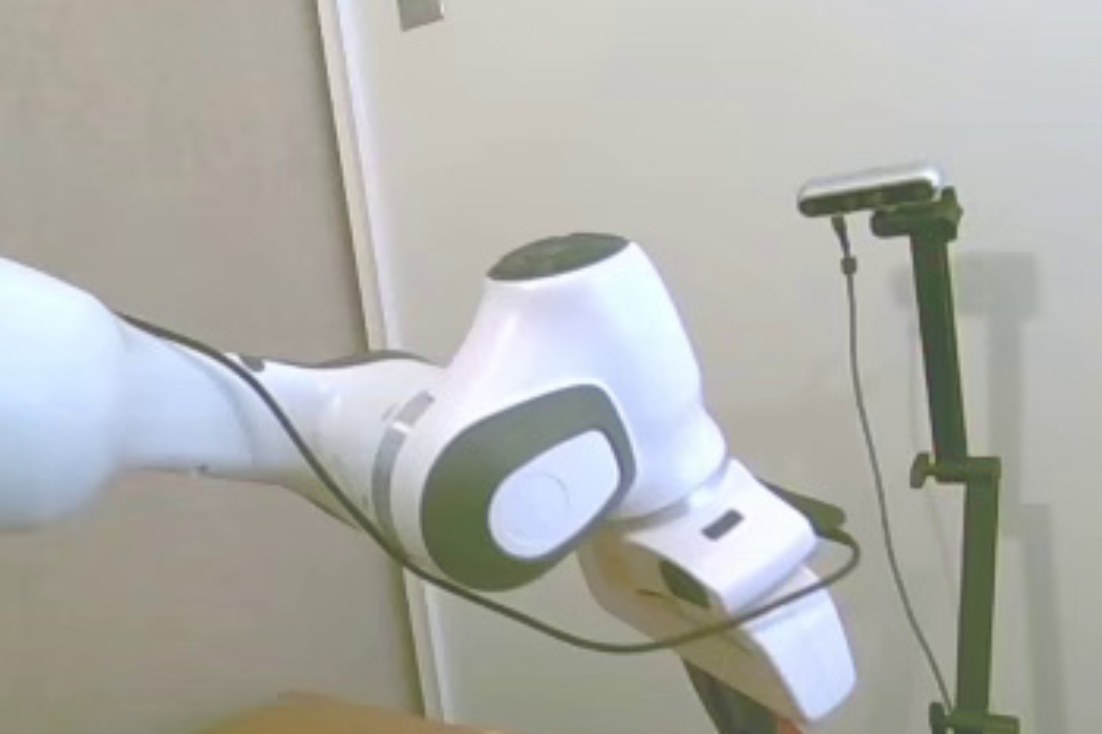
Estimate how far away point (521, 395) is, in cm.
55.8
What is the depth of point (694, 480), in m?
0.61
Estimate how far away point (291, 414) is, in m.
0.62
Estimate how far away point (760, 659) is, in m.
0.63
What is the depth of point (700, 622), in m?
0.67
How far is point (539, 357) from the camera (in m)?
0.56
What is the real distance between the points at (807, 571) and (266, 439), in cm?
27.2
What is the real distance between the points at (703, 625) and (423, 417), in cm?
19.9
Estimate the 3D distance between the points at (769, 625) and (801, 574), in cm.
3.2
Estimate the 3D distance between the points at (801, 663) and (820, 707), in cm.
2.8
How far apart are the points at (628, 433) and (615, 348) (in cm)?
3.9
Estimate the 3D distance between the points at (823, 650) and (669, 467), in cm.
11.6
